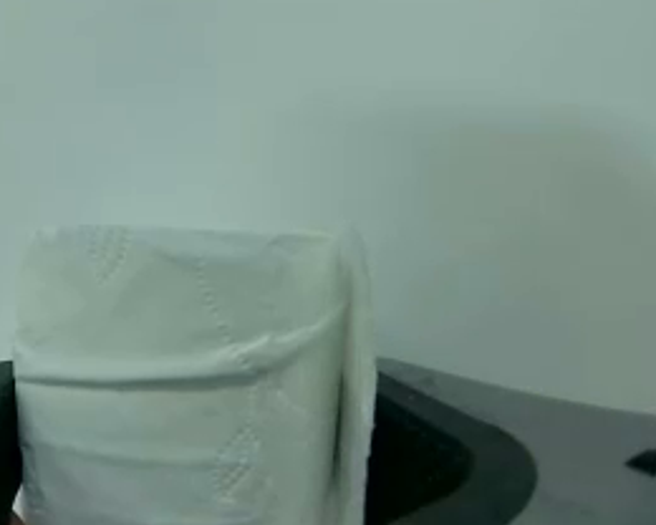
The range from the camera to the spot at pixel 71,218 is 0.138 m.
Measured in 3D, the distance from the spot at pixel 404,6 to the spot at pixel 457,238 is 0.143 m.
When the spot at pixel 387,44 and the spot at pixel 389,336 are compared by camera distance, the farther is the spot at pixel 387,44.
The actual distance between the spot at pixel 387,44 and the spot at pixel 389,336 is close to 0.152 m.
